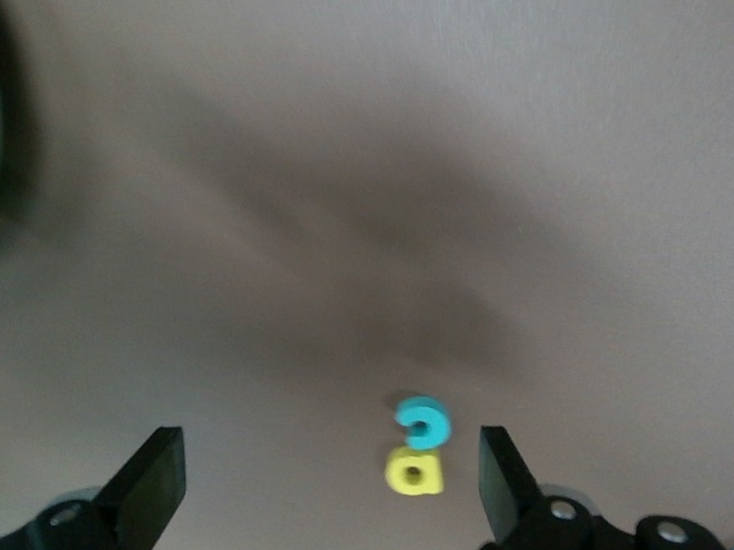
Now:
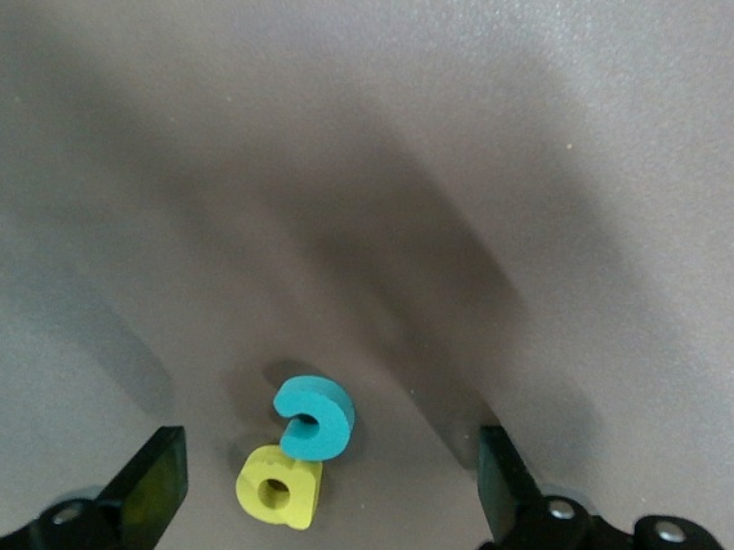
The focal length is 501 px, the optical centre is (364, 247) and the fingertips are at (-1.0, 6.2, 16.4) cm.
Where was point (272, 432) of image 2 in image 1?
[400, 436]
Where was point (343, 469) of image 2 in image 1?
[452, 450]
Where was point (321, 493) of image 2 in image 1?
[443, 469]
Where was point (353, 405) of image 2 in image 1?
[445, 408]
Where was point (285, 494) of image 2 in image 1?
[420, 474]
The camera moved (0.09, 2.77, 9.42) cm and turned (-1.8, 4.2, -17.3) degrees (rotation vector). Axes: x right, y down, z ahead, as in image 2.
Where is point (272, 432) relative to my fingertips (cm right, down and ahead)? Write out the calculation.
Same point in image 1: (400, 436)
Lens distortion: small
Without the rotation = (400, 436) rotated by (1.8, -4.2, 17.3) degrees = (309, 415)
Parallax in x = 309 - 272 = 37 px
Pixels from centre = 309 - 364 = -55 px
Depth = (focal length · move right - pixels from centre · move ahead) / parallax = (501 · 0.09 - (-55) · 9.42) / 37 = (45.09 - (-518.1)) / 37 = 563.19 / 37 = 15.2 cm
Right of the camera = (x - centre x) · depth / focal length = (272 - 364) · 15.2 / 501 = -2.8 cm
Down from the camera = (y - centre y) · depth / focal length = (432 - 247) · 15.2 / 501 = 5.6 cm
Offset = (right, down, depth) - fingertips = (-2.8, 5.6, 15.2) - (-1.0, 6.2, 16.4) = (-1.8, -0.6, -1.2) cm
Between the fingers? yes
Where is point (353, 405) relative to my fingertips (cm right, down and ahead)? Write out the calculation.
Same point in image 1: (445, 408)
Lens distortion: small
Without the rotation = (445, 408) rotated by (1.8, -4.2, 17.3) degrees = (359, 401)
Parallax in x = 359 - 353 = 6 px, too small to triangulate
Depth by eye ≈ 14.6 cm
Right of the camera = (x - centre x) · depth / focal length = (353 - 364) · 14.6 / 501 = -0.3 cm
Down from the camera = (y - centre y) · depth / focal length = (405 - 247) · 14.6 / 501 = 4.6 cm
Offset = (right, down, depth) - fingertips = (-0.3, 4.6, 14.6) - (-1.0, 6.2, 16.4) = (0.7, -1.6, -1.8) cm
Between the fingers? maybe
